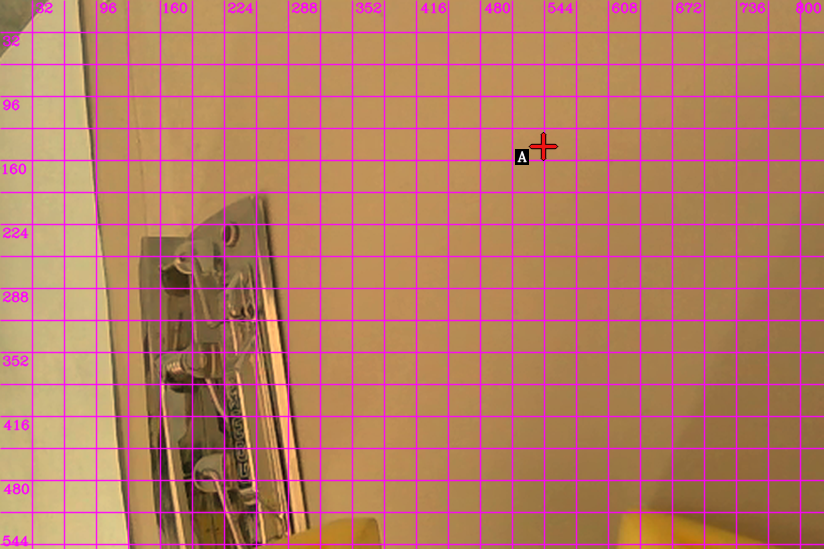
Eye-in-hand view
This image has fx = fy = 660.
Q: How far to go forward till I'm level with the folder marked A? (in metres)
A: 0.037 m
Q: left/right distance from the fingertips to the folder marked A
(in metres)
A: right 0.007 m
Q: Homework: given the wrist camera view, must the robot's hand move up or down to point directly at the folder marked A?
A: up
